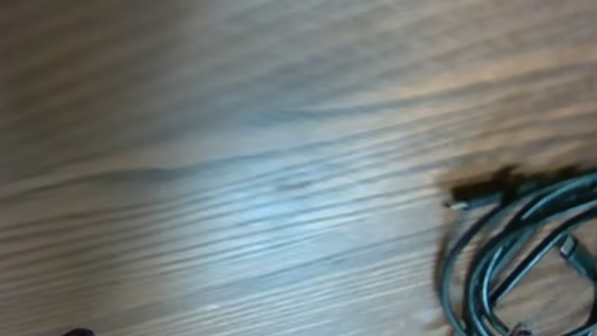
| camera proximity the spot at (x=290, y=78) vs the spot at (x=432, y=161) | spot at (x=290, y=78) |
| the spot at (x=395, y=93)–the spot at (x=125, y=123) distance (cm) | 9.4 |
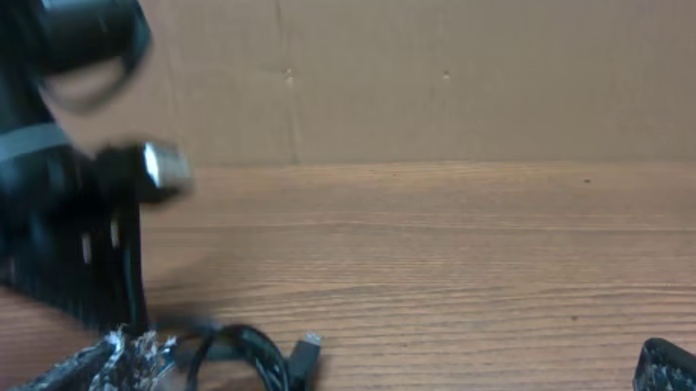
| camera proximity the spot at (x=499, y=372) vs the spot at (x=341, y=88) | spot at (x=499, y=372) |
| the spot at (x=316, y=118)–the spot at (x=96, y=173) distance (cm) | 38.4 |
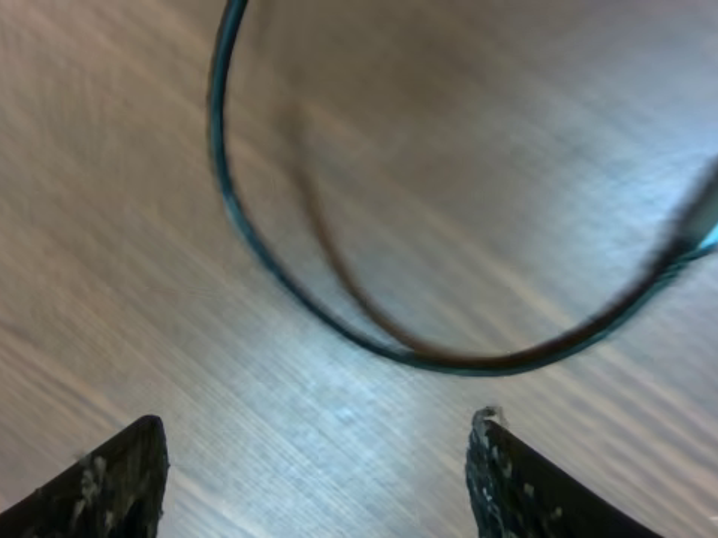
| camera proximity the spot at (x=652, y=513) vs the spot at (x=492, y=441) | spot at (x=492, y=441) |
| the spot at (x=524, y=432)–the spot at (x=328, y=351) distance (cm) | 7.2 |
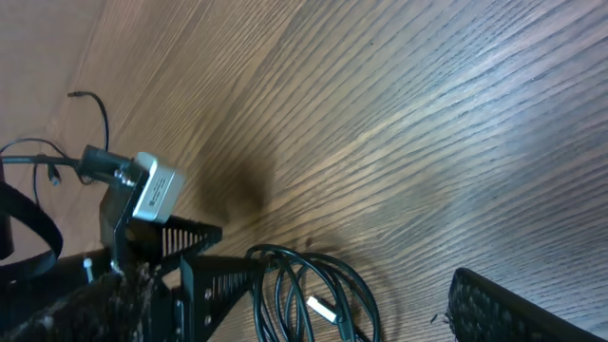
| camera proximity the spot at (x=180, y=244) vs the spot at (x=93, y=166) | spot at (x=93, y=166) |
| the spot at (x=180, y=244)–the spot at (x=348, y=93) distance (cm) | 20.1 |
